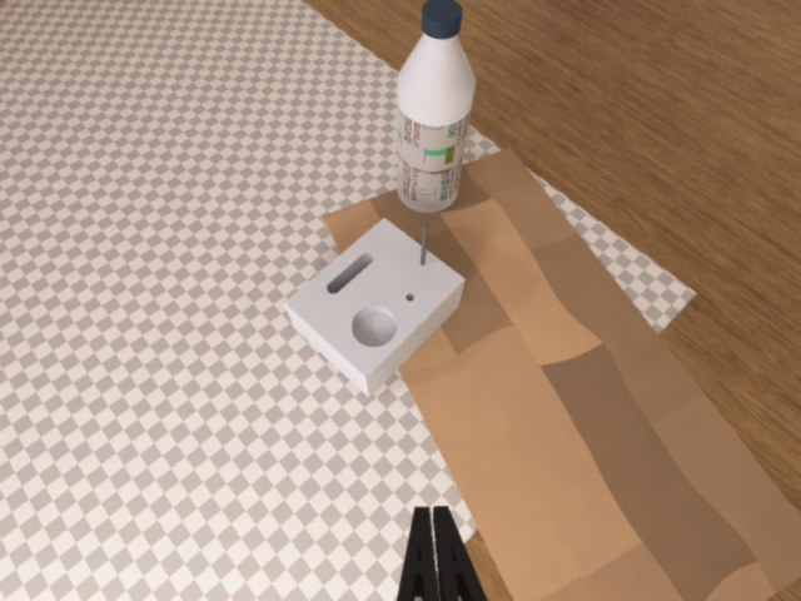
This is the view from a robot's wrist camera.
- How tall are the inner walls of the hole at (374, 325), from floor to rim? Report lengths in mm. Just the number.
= 11
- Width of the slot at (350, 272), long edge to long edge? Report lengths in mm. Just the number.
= 12
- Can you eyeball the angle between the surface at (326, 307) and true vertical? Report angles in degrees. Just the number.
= 90
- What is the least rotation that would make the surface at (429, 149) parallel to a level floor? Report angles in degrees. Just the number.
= 90
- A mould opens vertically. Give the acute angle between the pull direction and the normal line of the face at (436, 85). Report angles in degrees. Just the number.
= 63
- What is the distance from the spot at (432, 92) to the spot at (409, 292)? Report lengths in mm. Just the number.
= 162
